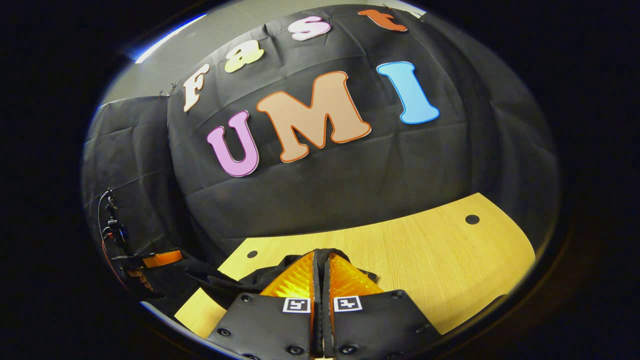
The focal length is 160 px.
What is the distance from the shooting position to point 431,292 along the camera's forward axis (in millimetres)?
219

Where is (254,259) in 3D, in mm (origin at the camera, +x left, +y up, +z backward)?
(250, -293, -584)

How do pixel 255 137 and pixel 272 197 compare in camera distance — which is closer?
pixel 255 137

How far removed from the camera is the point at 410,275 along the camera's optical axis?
0.966 feet

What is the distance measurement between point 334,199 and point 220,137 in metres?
0.590

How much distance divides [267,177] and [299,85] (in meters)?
0.422

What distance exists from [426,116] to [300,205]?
1.993 ft

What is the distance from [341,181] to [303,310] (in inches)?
21.17

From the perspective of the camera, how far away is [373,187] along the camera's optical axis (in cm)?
55.9

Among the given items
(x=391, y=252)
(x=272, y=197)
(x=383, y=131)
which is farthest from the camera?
(x=272, y=197)

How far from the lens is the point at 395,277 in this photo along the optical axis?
309mm

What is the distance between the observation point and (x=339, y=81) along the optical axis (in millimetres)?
424

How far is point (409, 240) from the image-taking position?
412 millimetres

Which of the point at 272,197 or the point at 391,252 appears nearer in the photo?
the point at 391,252

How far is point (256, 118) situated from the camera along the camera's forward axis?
0.546 metres

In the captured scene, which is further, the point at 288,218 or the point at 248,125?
the point at 288,218

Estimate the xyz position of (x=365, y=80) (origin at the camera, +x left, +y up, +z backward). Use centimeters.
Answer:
(-16.1, 43.4, -40.5)

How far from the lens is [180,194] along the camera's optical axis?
83.8 centimetres

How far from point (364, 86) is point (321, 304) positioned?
60.9 centimetres

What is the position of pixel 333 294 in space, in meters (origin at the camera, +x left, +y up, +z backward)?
(-0.010, -0.066, -0.080)

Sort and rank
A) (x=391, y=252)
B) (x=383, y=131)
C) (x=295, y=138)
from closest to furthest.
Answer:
(x=391, y=252) → (x=383, y=131) → (x=295, y=138)

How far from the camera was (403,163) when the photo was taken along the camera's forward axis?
0.498 meters

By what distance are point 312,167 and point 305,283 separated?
0.519m
